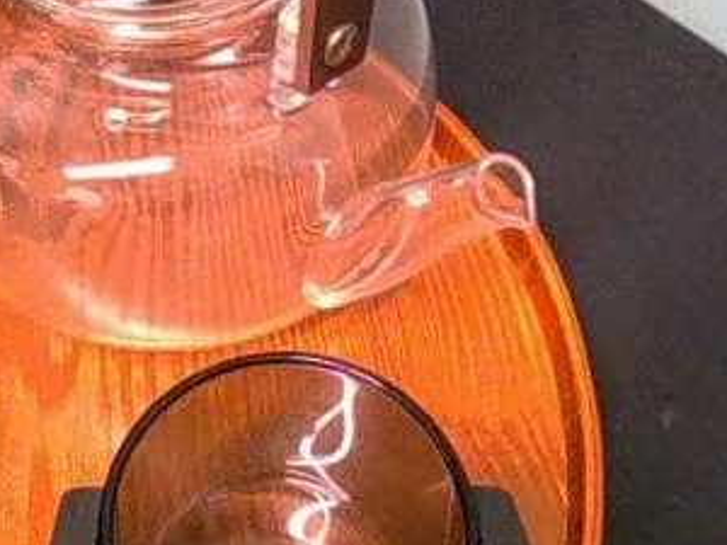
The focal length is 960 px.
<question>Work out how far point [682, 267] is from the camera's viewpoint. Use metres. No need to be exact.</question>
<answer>roughly 0.29 m</answer>
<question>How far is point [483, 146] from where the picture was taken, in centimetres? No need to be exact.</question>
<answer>roughly 29 cm</answer>
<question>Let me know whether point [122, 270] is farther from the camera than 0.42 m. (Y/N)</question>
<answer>N</answer>
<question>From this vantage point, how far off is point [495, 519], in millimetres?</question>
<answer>roughly 176 mm</answer>
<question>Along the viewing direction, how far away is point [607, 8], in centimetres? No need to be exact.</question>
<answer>roughly 37 cm</answer>
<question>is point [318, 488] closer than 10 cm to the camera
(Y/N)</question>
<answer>N</answer>
